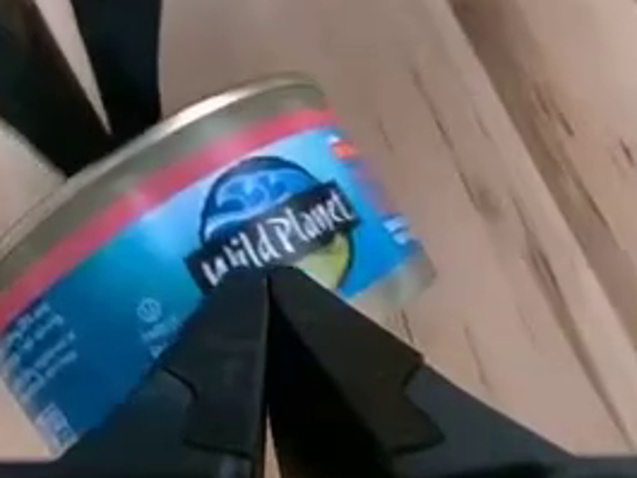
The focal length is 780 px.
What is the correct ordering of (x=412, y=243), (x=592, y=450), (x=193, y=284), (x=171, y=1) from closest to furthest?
(x=193, y=284), (x=412, y=243), (x=592, y=450), (x=171, y=1)

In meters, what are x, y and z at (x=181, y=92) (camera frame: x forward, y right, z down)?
(0.211, -0.038, -0.041)

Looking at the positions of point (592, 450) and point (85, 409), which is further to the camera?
point (592, 450)

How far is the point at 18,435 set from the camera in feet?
0.625

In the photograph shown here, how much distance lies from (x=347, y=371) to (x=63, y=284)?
0.060 m

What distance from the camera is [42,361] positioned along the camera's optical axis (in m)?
0.122

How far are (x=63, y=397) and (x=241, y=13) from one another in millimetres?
132

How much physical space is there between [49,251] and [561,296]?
5.03 inches

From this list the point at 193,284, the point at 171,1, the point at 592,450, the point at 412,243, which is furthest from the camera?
the point at 171,1

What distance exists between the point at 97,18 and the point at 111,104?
1.9 centimetres

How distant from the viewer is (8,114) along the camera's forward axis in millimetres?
140

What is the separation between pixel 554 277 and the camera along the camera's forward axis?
0.655 ft

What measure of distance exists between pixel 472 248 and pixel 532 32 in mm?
62

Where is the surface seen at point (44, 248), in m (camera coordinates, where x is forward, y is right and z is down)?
(0.118, -0.043, 0.002)

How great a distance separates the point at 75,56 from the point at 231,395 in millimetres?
173

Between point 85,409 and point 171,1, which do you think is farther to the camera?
point 171,1

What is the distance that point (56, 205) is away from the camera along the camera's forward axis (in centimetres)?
11.8

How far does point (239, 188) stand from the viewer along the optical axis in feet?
0.403

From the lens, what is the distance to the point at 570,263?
0.200m

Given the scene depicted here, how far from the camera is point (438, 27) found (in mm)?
215

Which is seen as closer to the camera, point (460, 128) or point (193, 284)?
point (193, 284)

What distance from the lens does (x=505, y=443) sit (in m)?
0.066

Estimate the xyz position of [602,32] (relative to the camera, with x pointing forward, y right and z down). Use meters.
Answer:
(0.214, 0.073, -0.055)
